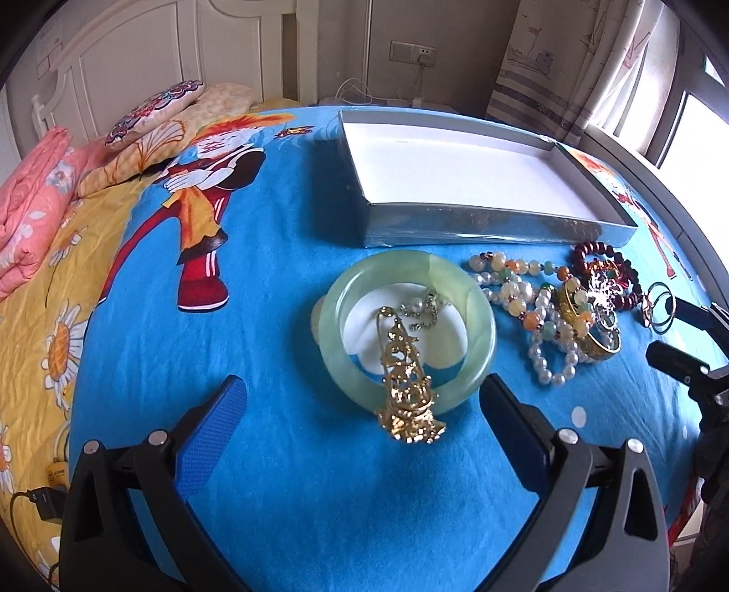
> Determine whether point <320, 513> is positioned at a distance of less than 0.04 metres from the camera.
no
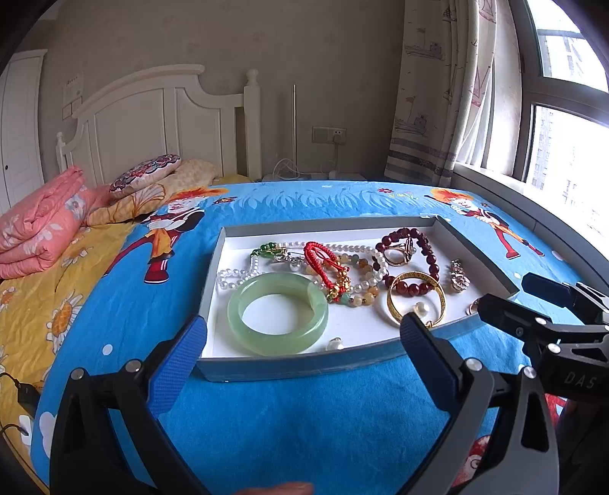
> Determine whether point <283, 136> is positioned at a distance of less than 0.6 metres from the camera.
no
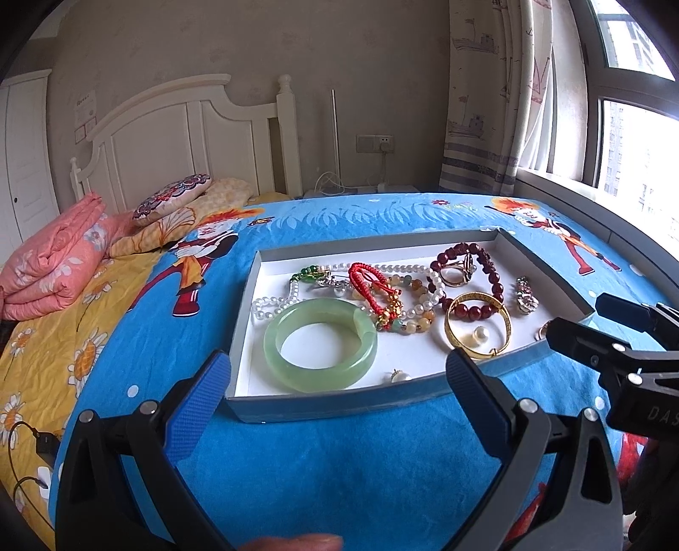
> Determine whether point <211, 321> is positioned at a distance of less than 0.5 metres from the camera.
yes
